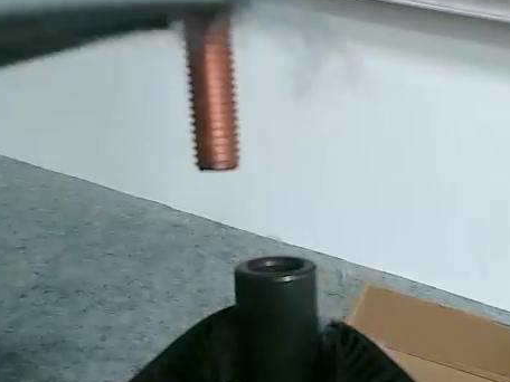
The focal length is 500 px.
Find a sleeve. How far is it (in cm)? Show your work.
Pixel: (276, 340)
Endpoints: (239, 342), (321, 342)
Size in the image = 321 - 239 = 82 px
Physical size ≈ 2.0 cm
Depth = focal length · physical size / size in the image = 500 · 2.0 / 82 = 12.2 cm
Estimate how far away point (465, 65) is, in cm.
45.8
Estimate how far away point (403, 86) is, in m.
0.48
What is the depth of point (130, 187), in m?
0.59
